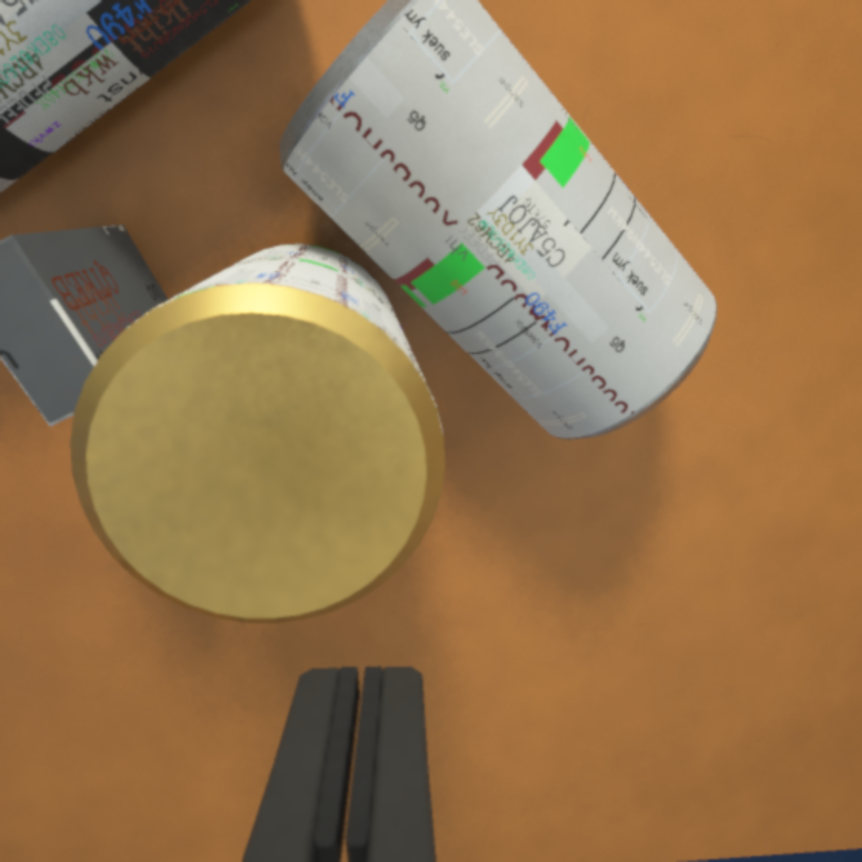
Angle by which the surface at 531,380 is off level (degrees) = 51
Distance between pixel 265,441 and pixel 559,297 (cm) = 9.1
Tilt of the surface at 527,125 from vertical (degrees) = 60
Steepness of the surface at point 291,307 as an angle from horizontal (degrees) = 45
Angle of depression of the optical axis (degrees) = 70
